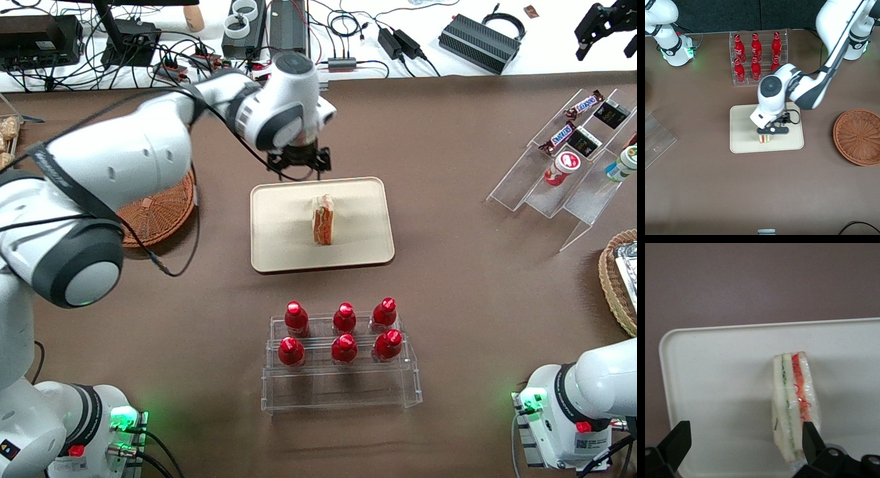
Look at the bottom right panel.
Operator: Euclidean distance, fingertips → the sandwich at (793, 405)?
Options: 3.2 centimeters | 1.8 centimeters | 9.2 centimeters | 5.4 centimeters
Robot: 9.2 centimeters
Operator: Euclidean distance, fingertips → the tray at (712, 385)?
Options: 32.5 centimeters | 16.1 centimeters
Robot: 16.1 centimeters
